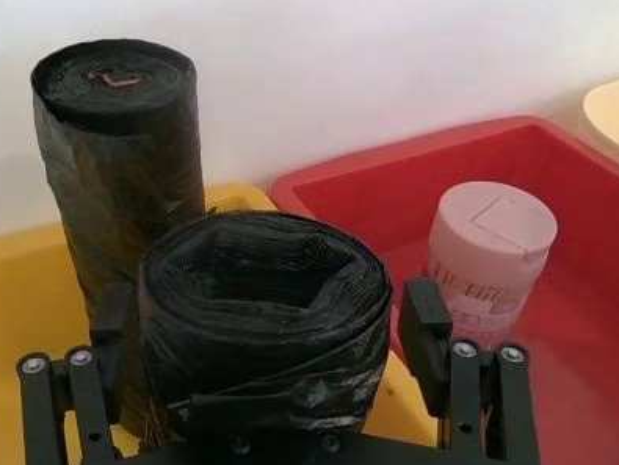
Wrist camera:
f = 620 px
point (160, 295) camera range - 13.3 centimetres
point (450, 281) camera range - 28.8 centimetres
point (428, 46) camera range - 32.7 centimetres
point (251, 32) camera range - 26.2 centimetres
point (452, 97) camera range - 35.9 centimetres
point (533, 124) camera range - 38.7 centimetres
